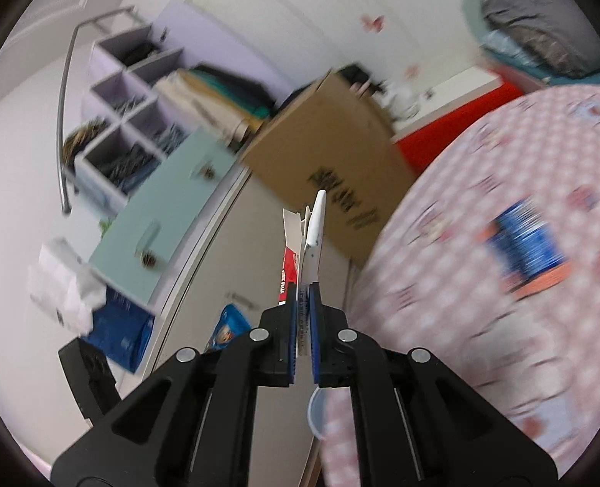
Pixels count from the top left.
Estimate the extra distance from the camera to pixel <410, 175> compared with the flattened red-and-white carton at <307, 242>. Reply in plain English.
From the viewpoint, pixel <410, 175> is farther than the flattened red-and-white carton at <307, 242> by approximately 0.772 metres.

pixel <242, 78> further from lens than pixel <445, 306>
Yes.

Check whether the distance from the camera to pixel <332, 268> is below 0.5 metres.
No.

depth from camera for pixel <370, 188>
Reply in plain English.
From the lens, pixel <370, 188> is about 0.818 metres away.

distance camera pixel <385, 120>
Reply in plain English.
Pixel <385, 120> appears at a camera distance of 0.952 metres.

